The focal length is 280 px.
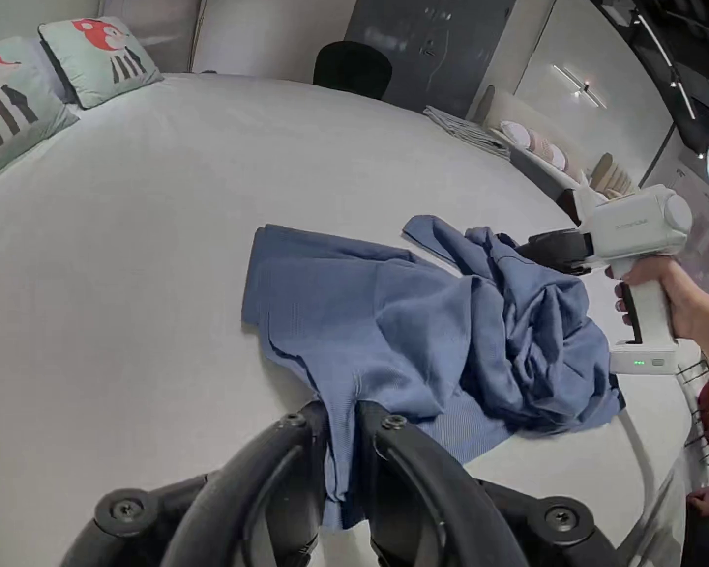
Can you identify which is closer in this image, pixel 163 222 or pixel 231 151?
pixel 163 222

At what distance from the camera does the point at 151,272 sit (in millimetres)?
175

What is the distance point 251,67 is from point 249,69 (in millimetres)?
28

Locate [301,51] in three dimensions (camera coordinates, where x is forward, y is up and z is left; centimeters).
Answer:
(185.6, 202.6, 45.7)

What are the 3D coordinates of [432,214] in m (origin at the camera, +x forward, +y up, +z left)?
(0.361, 0.093, -0.105)

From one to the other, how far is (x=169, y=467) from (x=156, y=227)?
7.76 inches

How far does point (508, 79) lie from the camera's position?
2151mm

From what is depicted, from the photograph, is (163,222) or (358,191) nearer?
(163,222)

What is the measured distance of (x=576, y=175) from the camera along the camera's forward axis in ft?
7.805

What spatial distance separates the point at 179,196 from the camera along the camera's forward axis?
0.244m

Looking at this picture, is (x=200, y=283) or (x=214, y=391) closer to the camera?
(x=214, y=391)

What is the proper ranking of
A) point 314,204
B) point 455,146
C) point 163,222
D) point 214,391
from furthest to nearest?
point 455,146 > point 314,204 > point 163,222 > point 214,391

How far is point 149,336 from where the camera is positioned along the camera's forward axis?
143 millimetres

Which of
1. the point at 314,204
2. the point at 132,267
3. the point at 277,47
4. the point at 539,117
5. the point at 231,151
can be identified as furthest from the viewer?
the point at 539,117

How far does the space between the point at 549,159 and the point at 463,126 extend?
2.021 m

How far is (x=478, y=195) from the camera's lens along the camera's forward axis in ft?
1.614

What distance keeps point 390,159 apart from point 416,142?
0.231 meters

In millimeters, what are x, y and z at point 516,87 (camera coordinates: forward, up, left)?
(2203, 2136, -1760)

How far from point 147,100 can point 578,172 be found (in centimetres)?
375.1

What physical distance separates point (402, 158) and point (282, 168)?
0.262 m

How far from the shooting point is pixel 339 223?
0.281 meters

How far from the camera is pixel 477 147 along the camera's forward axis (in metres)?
0.926

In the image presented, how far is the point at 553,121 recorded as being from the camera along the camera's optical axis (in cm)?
244.9
